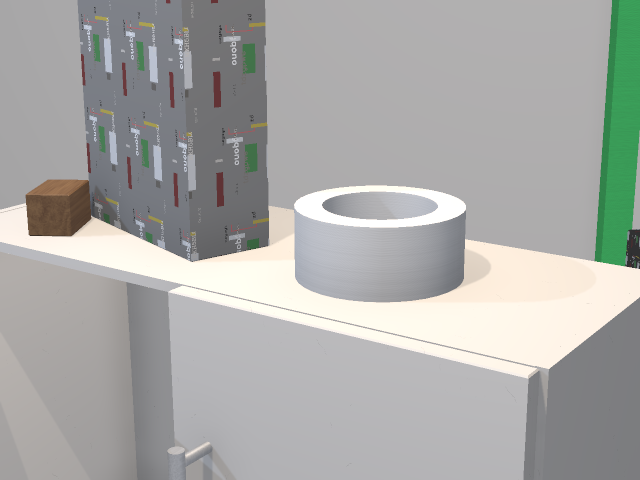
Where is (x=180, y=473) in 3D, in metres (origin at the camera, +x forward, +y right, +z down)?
(0.688, -0.087, 0.146)

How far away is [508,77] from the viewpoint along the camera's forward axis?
3.775 meters

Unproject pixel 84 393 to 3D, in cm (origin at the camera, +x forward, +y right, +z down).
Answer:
(100.8, -21.6, 14.1)

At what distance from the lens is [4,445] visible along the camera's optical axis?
938mm

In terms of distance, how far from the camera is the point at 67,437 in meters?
0.999

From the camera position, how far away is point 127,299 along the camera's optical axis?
103.6 cm

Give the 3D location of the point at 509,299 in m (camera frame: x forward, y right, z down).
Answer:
(0.684, 0.118, 0.037)

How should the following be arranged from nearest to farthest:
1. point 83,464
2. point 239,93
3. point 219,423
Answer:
1. point 219,423
2. point 239,93
3. point 83,464

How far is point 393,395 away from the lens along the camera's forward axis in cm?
61.9

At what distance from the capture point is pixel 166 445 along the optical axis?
1052mm

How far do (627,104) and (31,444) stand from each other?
10.047 feet

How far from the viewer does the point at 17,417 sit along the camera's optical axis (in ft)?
3.101

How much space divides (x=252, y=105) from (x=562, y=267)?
0.241 meters

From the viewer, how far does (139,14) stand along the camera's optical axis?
762 mm

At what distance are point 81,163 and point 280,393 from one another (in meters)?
3.767

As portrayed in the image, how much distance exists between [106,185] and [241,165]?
0.138 m

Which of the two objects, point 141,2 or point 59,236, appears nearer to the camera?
point 141,2

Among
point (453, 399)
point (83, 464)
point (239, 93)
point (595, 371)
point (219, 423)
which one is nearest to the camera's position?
point (453, 399)

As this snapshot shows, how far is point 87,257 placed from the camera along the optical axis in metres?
0.775

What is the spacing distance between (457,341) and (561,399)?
0.065 metres

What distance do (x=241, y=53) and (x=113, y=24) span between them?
111 mm

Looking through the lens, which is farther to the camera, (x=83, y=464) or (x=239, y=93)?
(x=83, y=464)
